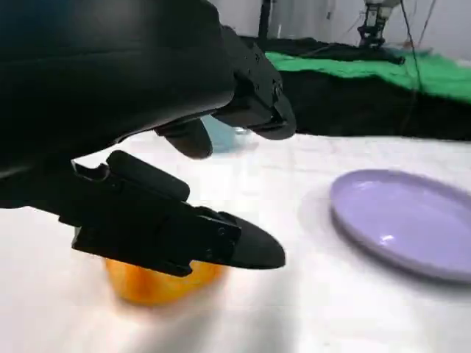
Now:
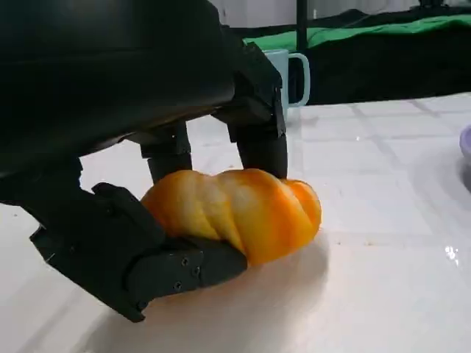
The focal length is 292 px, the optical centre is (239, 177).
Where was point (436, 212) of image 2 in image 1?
[303, 232]
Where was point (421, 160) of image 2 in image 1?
[312, 194]
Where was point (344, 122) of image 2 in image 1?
[275, 150]
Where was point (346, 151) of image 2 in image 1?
[268, 178]
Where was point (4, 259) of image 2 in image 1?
[19, 235]
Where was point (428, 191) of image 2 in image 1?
[306, 218]
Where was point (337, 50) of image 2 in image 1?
[286, 80]
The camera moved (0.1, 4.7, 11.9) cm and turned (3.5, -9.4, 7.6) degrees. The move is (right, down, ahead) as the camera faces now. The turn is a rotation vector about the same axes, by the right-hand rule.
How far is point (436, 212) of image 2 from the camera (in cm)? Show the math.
Same point in image 1: (303, 232)
Lens distortion: small
Without the rotation = (303, 232) rotated by (-3.5, 9.4, -7.6) degrees = (365, 241)
Disparity in x = 365 - 436 = -71 px
Pixels from centre = 365 - 239 = 126 px
Depth = (focal length * move right - pixels from centre * move ahead) / disparity = (292 * 0.1 - 126 * 11.9) / (-71) = (29.2 - 1499.4) / (-71) = -1470.2 / (-71) = 20.7 cm
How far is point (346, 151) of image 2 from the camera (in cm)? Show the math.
Same point in image 1: (268, 178)
Lens distortion: small
Without the rotation = (268, 178) rotated by (-3.5, 9.4, -7.6) degrees = (319, 189)
Disparity in y = 189 - 151 = 38 px
Pixels from centre = 189 - 177 = 12 px
Depth = (focal length * move down - pixels from centre * move ahead) / disparity = (292 * 4.7 - 12 * 11.9) / 38 = (1372.4 - 142.8) / 38 = 1229.6 / 38 = 32.4 cm
